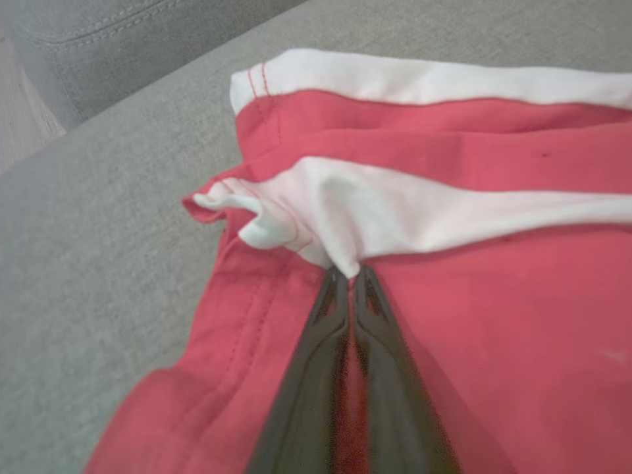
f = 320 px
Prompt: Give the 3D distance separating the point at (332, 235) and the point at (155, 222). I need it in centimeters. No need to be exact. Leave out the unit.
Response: 7

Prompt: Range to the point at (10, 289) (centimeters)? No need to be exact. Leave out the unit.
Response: 13

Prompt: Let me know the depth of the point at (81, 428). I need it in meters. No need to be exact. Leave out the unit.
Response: 0.10

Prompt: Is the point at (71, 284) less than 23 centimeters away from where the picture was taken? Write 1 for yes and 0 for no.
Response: 1

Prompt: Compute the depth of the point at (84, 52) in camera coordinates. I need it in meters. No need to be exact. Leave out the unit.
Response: 0.25

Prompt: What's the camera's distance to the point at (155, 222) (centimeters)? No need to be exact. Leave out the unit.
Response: 13

